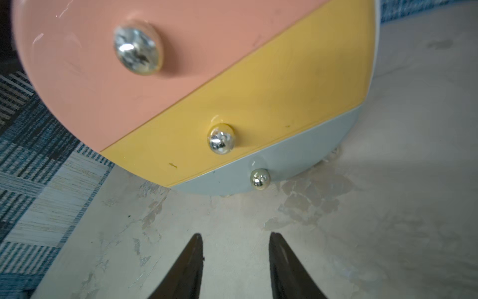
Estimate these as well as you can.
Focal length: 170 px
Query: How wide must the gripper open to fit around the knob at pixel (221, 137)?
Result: 1.9 cm.
